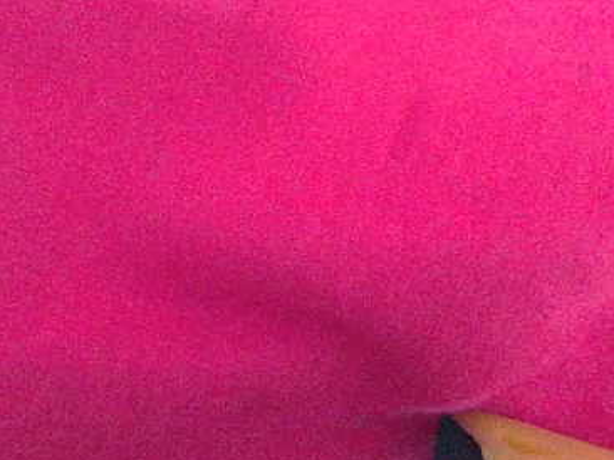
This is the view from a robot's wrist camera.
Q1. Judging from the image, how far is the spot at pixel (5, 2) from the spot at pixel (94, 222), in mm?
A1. 25 mm

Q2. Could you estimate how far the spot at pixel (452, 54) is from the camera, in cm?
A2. 8 cm

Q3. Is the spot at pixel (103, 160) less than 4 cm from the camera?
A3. no

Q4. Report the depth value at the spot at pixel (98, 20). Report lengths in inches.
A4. 3 in

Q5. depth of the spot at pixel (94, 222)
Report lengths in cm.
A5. 7 cm

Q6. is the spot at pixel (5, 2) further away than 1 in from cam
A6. yes

